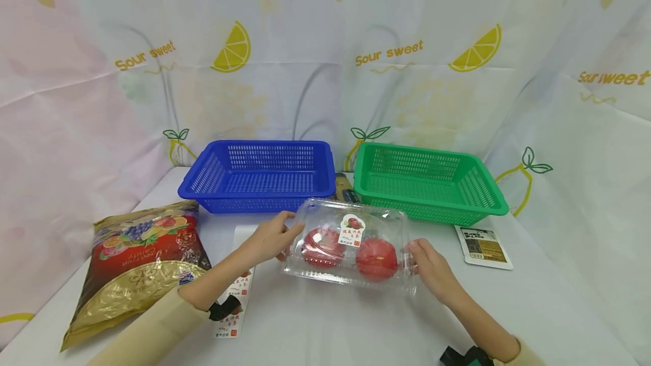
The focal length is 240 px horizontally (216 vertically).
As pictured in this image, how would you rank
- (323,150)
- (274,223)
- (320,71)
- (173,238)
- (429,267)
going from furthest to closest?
1. (323,150)
2. (320,71)
3. (173,238)
4. (274,223)
5. (429,267)

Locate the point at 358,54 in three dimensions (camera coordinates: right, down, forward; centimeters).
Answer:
(6.3, -33.2, 55.7)

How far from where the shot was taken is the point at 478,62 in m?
0.569

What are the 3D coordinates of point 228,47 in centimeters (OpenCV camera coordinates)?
(-23.0, -33.5, 53.2)

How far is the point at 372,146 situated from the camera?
703mm

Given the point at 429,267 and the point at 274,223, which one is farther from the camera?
the point at 274,223

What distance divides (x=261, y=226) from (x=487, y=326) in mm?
364

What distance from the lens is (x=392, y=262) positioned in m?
0.387

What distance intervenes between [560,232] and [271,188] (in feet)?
2.168

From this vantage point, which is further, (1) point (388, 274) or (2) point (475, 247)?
(2) point (475, 247)

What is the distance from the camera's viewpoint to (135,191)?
592mm

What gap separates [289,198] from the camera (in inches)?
25.02

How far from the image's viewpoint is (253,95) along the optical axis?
0.623m

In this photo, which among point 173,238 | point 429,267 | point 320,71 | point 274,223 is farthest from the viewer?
point 320,71

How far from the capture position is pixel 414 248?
38.1 cm

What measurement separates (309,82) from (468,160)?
0.486 m

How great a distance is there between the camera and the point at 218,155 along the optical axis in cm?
67.9

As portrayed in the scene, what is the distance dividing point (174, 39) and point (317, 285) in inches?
25.77

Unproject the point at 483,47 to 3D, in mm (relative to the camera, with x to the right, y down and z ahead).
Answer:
(349, -346, 549)

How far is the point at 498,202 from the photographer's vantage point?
0.525 metres

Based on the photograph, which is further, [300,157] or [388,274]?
[300,157]

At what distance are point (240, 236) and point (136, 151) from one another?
1.278 feet

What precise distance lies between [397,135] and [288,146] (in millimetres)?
315
